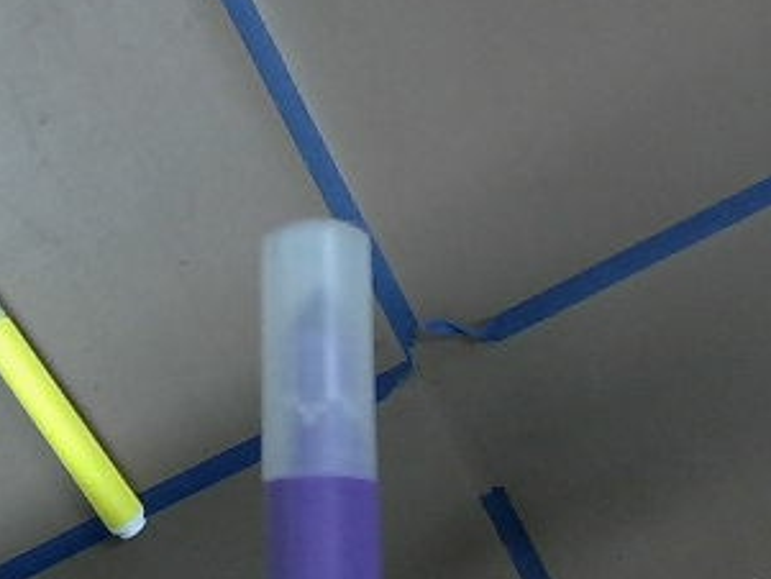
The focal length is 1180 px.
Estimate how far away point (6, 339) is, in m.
0.454
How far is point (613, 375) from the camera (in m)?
0.455
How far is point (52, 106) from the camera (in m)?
0.451
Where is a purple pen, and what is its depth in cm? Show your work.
Location: (318, 262)
Opposite edges: (273, 567), (381, 563)
Span in the image = √((381 − 273)² + (567 − 563)²) = 108 px
True span ≈ 1.5 cm
Distance = focal length × true span ÷ span in the image = 1180 × 1.5 ÷ 108 = 16.4 cm
